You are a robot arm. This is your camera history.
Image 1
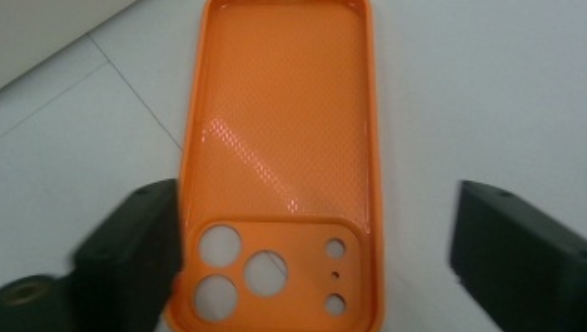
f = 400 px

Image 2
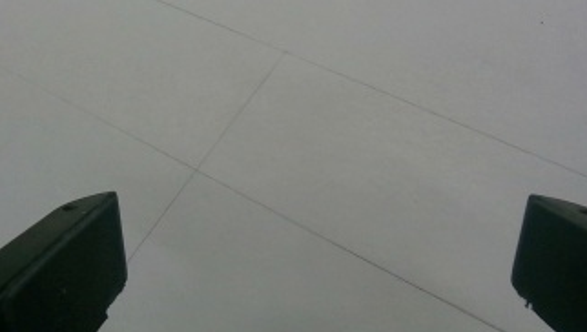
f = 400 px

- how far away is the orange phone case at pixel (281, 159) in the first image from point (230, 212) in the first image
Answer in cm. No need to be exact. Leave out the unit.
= 3
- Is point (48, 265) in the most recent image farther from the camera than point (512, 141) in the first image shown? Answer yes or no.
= no
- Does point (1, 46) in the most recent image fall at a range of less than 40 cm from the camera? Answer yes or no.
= yes
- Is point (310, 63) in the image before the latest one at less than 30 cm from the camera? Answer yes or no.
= yes
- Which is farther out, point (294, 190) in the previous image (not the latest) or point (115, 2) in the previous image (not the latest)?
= point (115, 2) in the previous image (not the latest)
